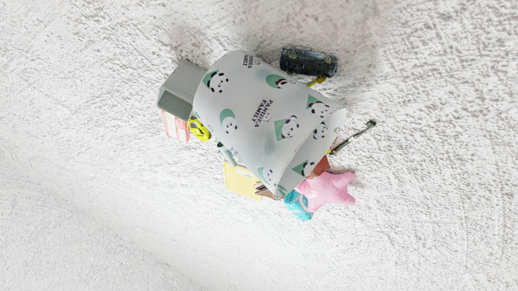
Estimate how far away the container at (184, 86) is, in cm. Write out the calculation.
Endpoints: (189, 61), (171, 114)
Real size: about 13.9 cm
Size in pixels = sqrt((189 - 171)^2 + (114 - 61)^2) = 56 px
Focal length: about 370 px
Distance = focal length * real size / size in pixels = 370 * 13.9 / 56 = 91.8 cm
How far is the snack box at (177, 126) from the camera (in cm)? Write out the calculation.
Endpoints: (162, 110), (187, 142)
Real size: about 12.6 cm
Size in pixels = sqrt((187 - 162)^2 + (142 - 110)^2) = 41 px
Distance = focal length * real size / size in pixels = 370 * 12.6 / 41 = 113.7 cm
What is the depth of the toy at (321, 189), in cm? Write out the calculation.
Endpoints: (294, 189), (354, 177)
Real size: about 18.0 cm
Size in pixels = sqrt((354 - 294)^2 + (189 - 177)^2) = 61 px
Distance = focal length * real size / size in pixels = 370 * 18.0 / 61 = 109.2 cm
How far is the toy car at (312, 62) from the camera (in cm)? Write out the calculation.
Endpoints: (279, 59), (337, 66)
Real size: about 11.9 cm
Size in pixels = sqrt((337 - 279)^2 + (66 - 59)^2) = 58 px
Distance = focal length * real size / size in pixels = 370 * 11.9 / 58 = 75.9 cm
